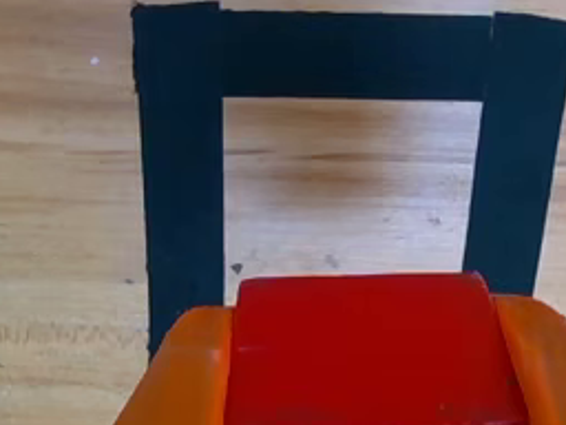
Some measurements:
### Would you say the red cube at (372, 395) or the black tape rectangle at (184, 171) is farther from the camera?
black tape rectangle

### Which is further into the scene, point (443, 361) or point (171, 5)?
point (171, 5)

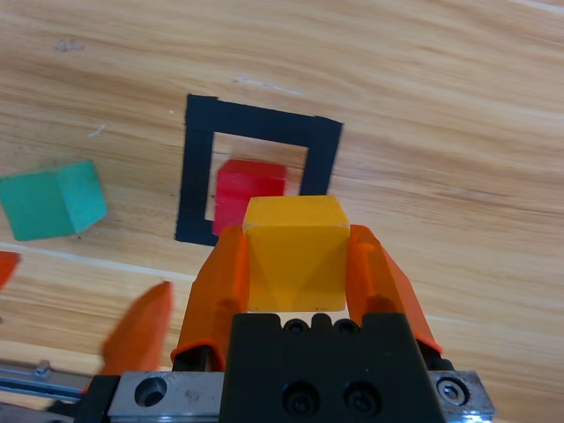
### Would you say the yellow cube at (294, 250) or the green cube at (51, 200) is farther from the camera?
green cube

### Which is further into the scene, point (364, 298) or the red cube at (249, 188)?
red cube at (249, 188)

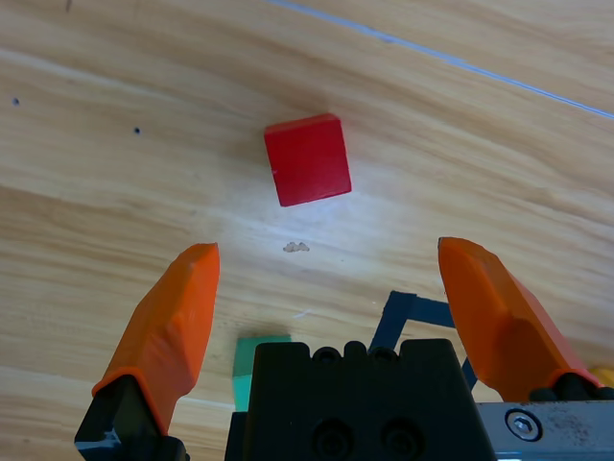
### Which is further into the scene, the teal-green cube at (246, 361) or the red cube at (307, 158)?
teal-green cube

